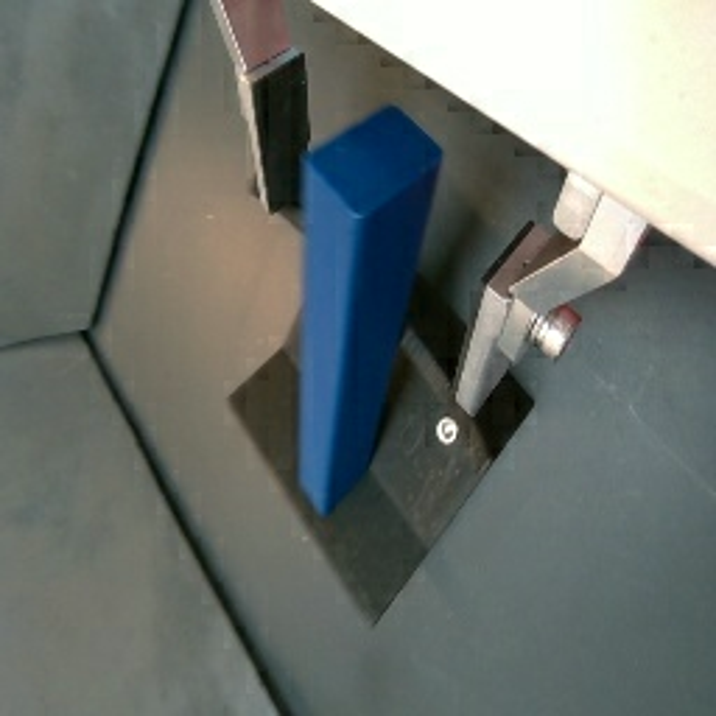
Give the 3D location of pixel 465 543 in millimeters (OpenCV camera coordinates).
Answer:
(58, 70, 218)

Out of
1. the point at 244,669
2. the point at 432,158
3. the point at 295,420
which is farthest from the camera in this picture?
the point at 244,669

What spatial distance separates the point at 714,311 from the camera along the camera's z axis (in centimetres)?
15.9

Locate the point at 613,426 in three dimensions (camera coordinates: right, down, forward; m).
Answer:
(0.109, 0.021, 0.179)

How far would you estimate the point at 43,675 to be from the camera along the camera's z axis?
0.969 ft

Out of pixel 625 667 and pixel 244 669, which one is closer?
pixel 625 667

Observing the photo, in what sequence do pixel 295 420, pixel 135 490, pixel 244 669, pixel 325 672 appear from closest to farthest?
1. pixel 295 420
2. pixel 325 672
3. pixel 244 669
4. pixel 135 490

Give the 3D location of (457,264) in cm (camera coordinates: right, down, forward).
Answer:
(5.1, -3.4, 20.9)

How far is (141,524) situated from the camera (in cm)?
32.9

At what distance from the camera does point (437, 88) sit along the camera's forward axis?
206mm

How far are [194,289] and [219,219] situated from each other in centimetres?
4.5

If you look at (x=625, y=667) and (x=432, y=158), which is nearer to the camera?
(x=432, y=158)

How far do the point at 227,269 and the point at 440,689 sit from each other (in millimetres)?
227

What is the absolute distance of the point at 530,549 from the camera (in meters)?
0.202

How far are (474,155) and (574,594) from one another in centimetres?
15.5

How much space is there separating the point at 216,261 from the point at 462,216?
6.65 inches

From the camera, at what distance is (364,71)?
0.739 ft

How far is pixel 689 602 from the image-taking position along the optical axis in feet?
0.560

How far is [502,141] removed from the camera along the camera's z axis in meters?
0.193

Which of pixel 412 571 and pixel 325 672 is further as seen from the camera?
pixel 325 672

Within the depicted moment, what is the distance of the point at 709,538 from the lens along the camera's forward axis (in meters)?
0.166

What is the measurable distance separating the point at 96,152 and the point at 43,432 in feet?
0.579

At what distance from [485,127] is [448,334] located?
7.4cm
